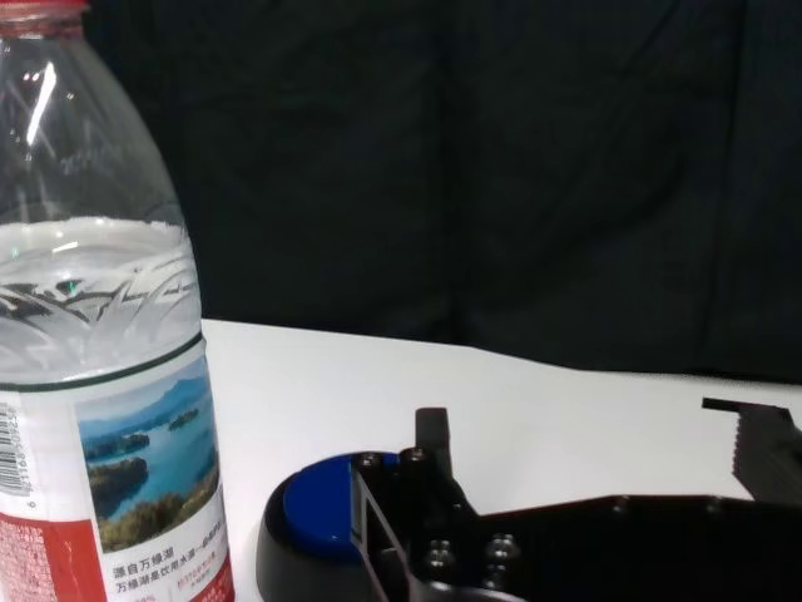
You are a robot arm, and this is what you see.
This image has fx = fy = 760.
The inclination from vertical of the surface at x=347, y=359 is 90 degrees.
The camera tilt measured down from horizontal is 18 degrees.
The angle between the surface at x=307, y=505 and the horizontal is 5 degrees.
